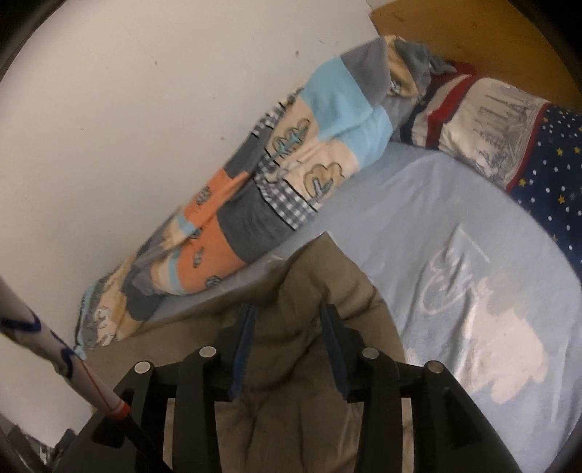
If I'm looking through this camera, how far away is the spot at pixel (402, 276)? 27.0 centimetres
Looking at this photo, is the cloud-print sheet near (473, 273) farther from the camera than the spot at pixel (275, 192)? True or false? False
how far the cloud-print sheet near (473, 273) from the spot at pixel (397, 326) 11.9 centimetres
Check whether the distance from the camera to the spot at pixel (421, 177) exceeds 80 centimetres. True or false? False
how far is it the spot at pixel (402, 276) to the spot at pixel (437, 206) 14.4 centimetres
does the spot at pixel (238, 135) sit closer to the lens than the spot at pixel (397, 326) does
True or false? False
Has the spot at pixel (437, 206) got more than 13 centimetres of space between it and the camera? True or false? True
